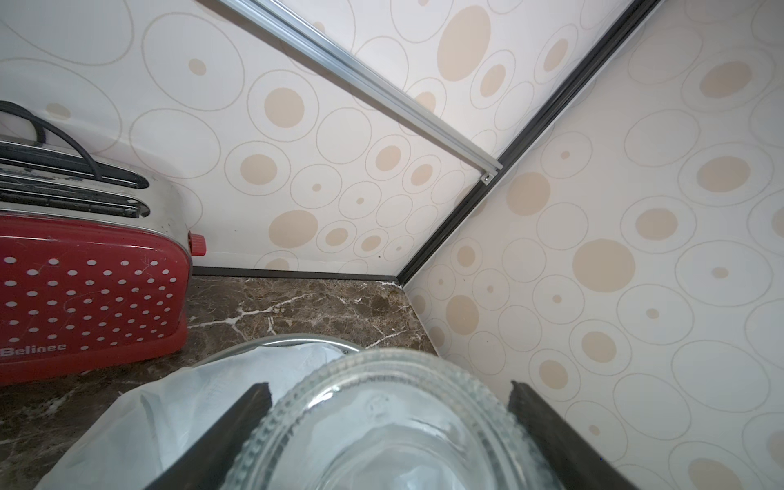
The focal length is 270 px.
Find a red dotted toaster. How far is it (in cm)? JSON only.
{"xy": [99, 246], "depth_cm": 26.9}
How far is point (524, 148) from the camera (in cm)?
70.5
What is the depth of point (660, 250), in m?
0.52
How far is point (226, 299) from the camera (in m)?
0.51
